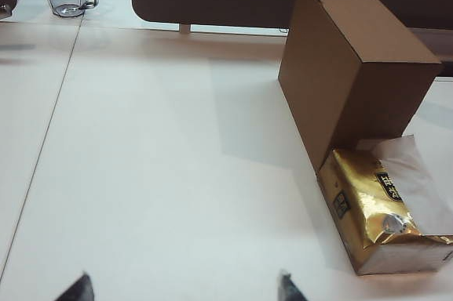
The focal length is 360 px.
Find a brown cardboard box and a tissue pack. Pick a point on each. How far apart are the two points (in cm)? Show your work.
Brown cardboard box: at (356, 74), depth ≈ 37.3 cm
Tissue pack: at (384, 242), depth ≈ 34.9 cm
Difference in the image plane ≈ 17.0 cm
Depth difference = 37.3 - 34.9 = 2.4 cm
Straight-line distance = √(difference in the image plane² + depth difference²) = √(17.0² + 2.4²) = 17.2 cm
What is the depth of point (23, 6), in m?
0.75
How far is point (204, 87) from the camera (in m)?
0.61
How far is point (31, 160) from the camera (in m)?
0.45
